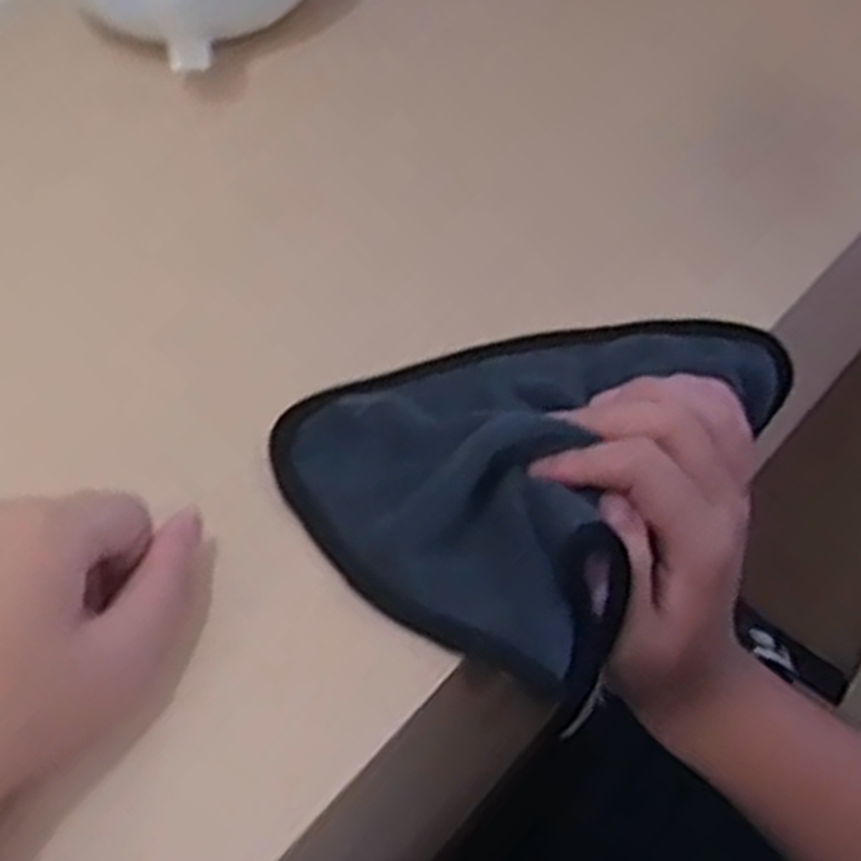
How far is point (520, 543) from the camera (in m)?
0.45
